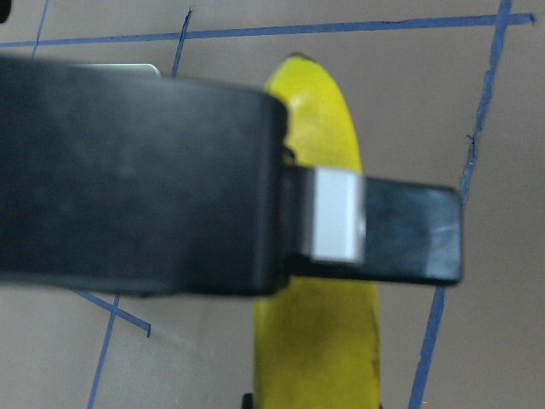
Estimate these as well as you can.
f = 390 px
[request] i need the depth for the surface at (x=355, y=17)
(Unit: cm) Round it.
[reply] Roughly 42 cm
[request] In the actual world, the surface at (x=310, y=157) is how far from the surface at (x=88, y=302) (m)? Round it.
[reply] Roughly 0.56 m
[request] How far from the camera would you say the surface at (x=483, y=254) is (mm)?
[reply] Roughly 332 mm
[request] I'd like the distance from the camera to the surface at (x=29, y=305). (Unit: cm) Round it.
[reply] Roughly 65 cm
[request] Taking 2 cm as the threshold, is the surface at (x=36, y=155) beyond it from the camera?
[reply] Yes
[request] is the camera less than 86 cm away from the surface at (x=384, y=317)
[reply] Yes
